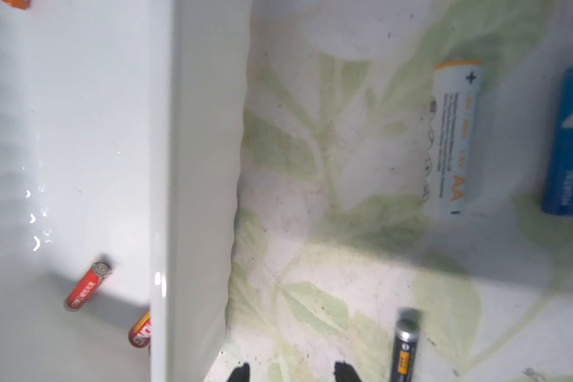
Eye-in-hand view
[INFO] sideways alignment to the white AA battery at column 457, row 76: Right: 5.3 centimetres
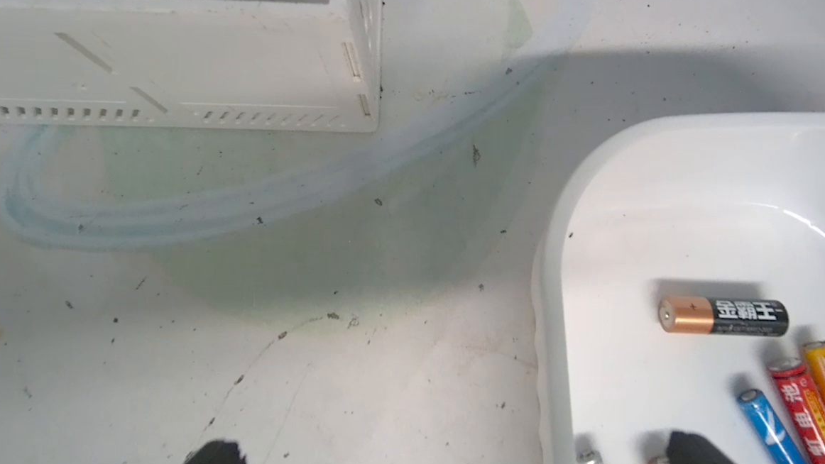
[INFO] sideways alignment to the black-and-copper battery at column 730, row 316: Right: 11.1 centimetres
